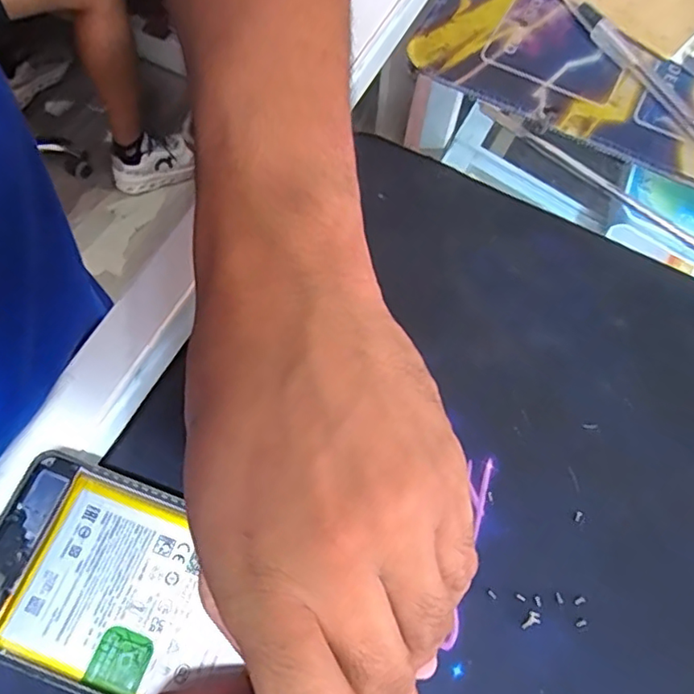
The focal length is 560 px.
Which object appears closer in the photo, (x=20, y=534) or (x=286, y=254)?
(x=286, y=254)

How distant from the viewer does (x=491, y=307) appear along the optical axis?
26.5cm

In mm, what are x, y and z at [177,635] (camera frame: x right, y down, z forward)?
(-62, 106, 198)

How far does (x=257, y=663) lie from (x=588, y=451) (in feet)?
0.570

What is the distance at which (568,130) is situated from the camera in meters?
0.311

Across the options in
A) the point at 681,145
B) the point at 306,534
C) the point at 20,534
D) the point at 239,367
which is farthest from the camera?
the point at 681,145

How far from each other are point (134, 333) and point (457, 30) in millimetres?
249

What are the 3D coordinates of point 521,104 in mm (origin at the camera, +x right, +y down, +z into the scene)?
(94, -130, 318)

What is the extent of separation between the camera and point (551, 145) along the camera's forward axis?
0.994 ft

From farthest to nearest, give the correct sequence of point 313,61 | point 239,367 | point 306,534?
point 313,61
point 239,367
point 306,534

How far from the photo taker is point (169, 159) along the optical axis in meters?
1.553

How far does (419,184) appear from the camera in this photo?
29.9 cm

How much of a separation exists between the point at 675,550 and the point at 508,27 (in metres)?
0.291

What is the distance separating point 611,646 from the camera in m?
0.208

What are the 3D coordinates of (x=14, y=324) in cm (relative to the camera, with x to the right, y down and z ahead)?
(-12.6, -0.8, 21.7)

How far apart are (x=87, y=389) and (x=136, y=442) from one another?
3.6cm

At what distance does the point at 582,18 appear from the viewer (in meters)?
0.340

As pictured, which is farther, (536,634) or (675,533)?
(675,533)

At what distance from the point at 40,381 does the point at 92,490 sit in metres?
0.049

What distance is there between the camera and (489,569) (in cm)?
21.8

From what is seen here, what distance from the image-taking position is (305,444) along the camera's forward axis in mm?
142

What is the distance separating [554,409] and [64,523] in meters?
0.208

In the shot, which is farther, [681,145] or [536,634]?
[681,145]
